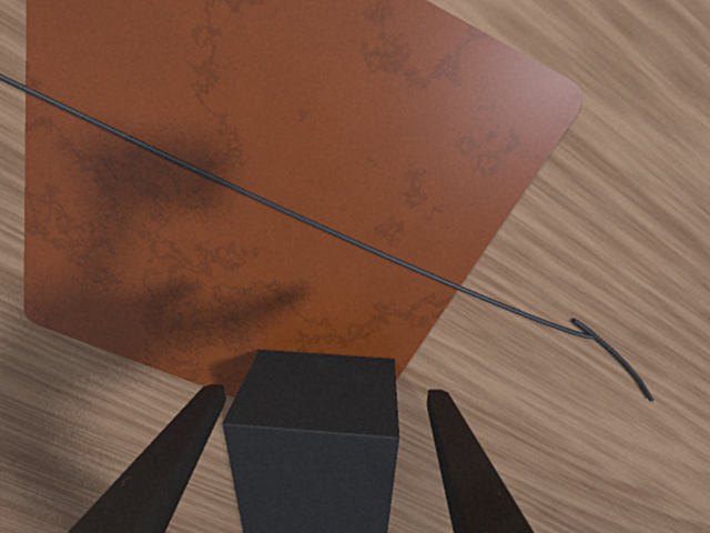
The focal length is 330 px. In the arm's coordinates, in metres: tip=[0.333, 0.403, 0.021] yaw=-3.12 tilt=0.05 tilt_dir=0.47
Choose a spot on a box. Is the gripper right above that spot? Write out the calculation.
Box: pixel (314, 443)
Going straight down, the gripper lands at: (352, 254)
Offset right in the picture ≈ -0.015 m
Offset up in the picture ≈ -0.085 m
Picture right, in the arm's axes = (cos(yaw), sin(yaw)) = (cos(-3.12), sin(-3.12)) = (-1.000, -0.022)
Picture up, in the arm's axes = (-sin(yaw), cos(yaw)) = (0.022, -1.000)
Move = offset right × picture right + offset up × picture up = -0.015 × (-1.000, -0.022) + (-0.085) × (0.022, -1.000) = (0.013, 0.085) m
Target = tip + move = (0.333, 0.403) + (0.013, 0.085) = (0.346, 0.488) m
Length of the move = √(0.013² + 0.085²) = 0.086 m
Lined up (within 0.02 m)? 0.086 ≥ 0.02, so no
